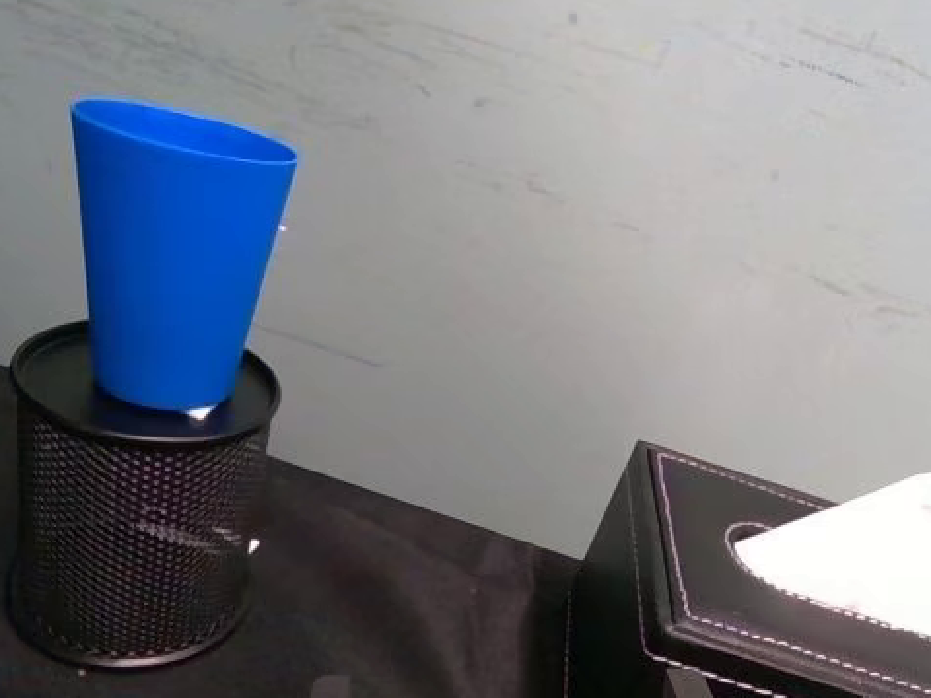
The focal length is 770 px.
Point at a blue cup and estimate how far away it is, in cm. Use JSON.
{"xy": [181, 253], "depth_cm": 20.9}
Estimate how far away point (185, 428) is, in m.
0.23
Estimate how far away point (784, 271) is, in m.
0.56
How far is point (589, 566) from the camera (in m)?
0.35
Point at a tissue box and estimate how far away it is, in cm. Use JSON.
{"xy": [803, 663], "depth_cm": 22.2}
